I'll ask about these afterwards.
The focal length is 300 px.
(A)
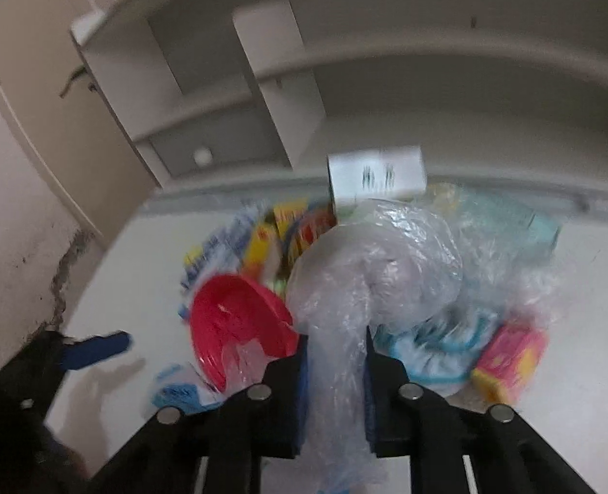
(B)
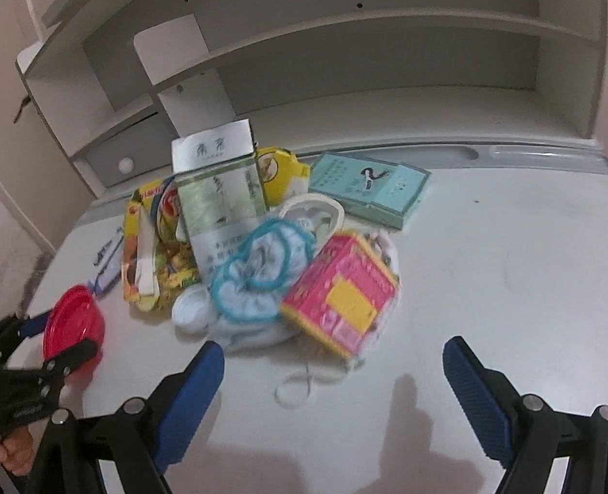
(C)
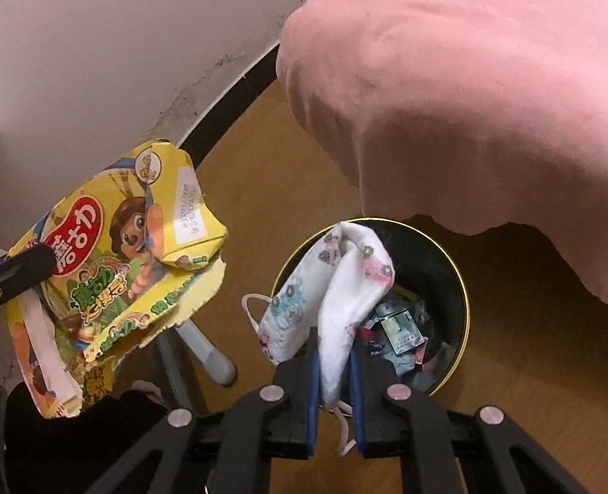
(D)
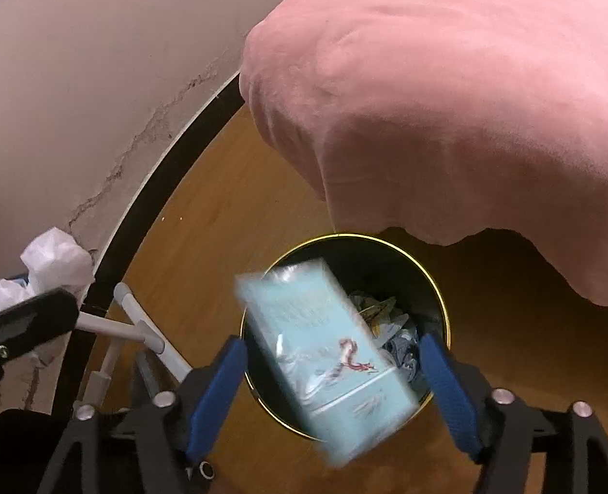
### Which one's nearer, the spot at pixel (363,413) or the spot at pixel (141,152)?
the spot at pixel (363,413)

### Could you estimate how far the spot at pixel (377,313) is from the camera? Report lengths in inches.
Looks like 18.9 in.

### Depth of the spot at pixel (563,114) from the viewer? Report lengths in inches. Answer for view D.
4.8 in or so.

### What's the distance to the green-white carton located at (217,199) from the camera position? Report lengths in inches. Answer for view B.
Estimated at 7.2 in.

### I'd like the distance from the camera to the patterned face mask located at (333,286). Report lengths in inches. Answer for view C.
4.5 in or so.

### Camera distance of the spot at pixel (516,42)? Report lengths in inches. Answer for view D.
The camera is 6.4 in from the spot at pixel (516,42).

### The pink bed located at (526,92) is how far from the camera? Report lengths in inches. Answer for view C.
Approximately 5.9 in.

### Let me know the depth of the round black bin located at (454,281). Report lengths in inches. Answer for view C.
I'd estimate 11.9 in.

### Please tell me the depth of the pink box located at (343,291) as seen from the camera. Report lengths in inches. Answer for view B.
Its depth is about 5.3 in.

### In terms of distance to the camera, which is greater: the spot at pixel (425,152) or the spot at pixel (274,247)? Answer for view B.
Looks like the spot at pixel (425,152).

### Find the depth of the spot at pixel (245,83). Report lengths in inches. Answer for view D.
Looks like 13.5 in.

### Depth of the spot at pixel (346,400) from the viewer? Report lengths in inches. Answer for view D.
Roughly 4.5 in.

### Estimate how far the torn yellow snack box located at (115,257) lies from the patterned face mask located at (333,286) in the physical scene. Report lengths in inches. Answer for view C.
Around 4.7 in, point to point.

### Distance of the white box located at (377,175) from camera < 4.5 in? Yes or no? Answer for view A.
No.

